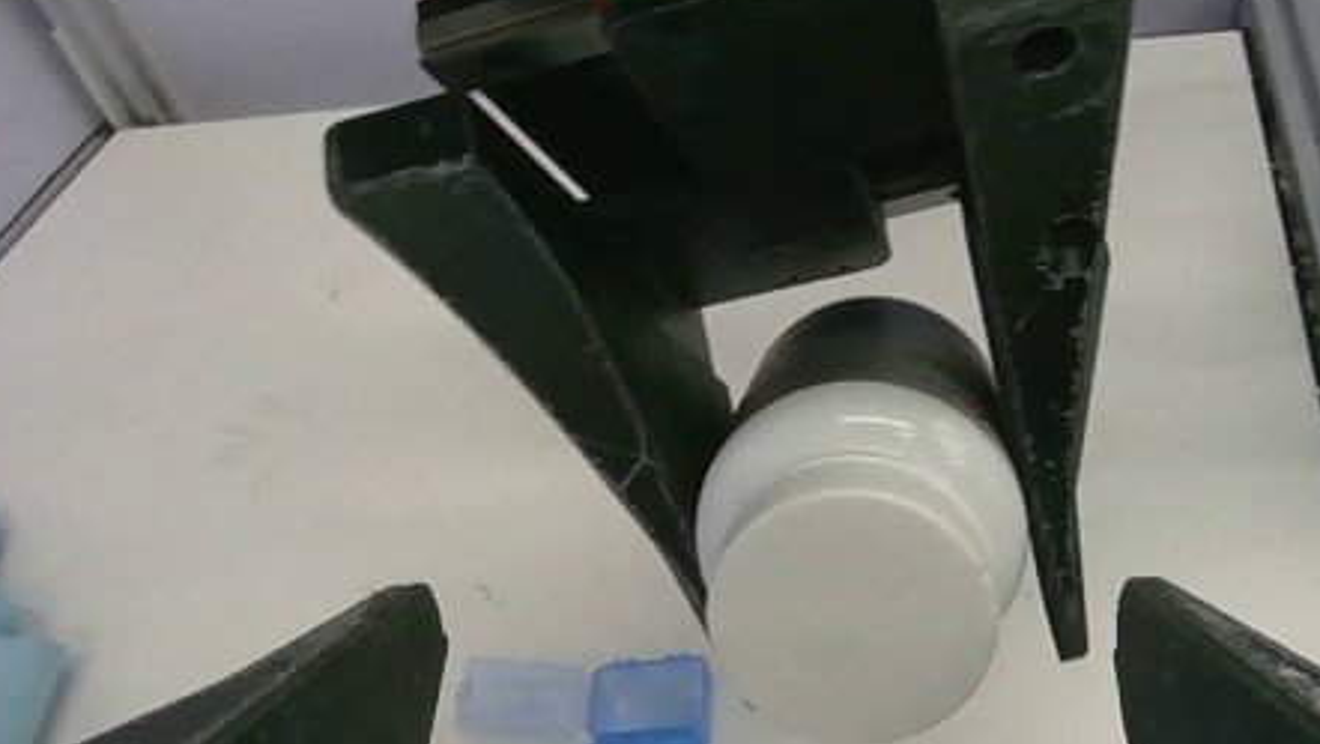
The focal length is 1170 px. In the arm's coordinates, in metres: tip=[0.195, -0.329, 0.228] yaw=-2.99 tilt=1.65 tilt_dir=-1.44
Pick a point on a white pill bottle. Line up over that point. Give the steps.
White pill bottle: at (864, 509)
Where the gripper would land: (779, 622)
Error right in the image ≈ 0.013 m
Error up in the image ≈ 0.007 m
Image right, in the arm's axes = (cos(yaw), sin(yaw)) = (cos(-2.99), sin(-2.99)) = (-0.989, -0.151)
Image up, in the arm's axes = (-sin(yaw), cos(yaw)) = (0.151, -0.989)
Move = error right × image right + error up × image up = 0.013 × (-0.989, -0.151) + 0.007 × (0.151, -0.989) = (-0.012, -0.009) m
Target = tip + move = (0.195, -0.329) + (-0.012, -0.009) = (0.183, -0.338) m
Distance to move = √((-0.012)² + (-0.009)²) = 0.015 m
Lined up to begin with (within 0.02 m)? 0.015 < 0.02, so yes
